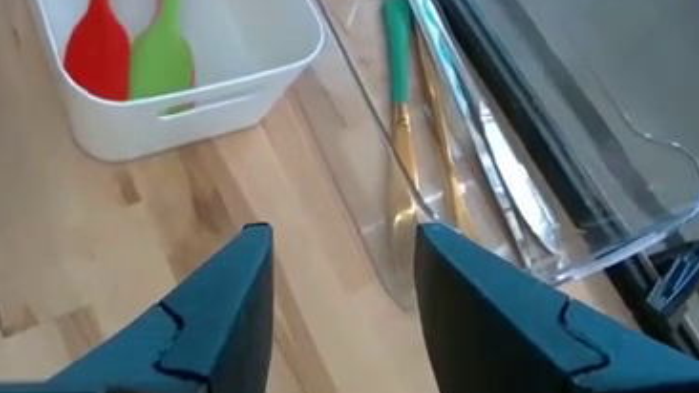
Query: Quick question: does the red spoon near (100, 42) need to move left to line up with the motionless gripper? (Y/N)
Result: N
Query: In the photo, do the fingertips sit to the right or to the left of the green spoon near (163, 65)?
Result: Right
Query: Would the gripper's fingertips be past the green spoon near (163, 65) after a 6 inches push forward? (Y/N)
Result: N
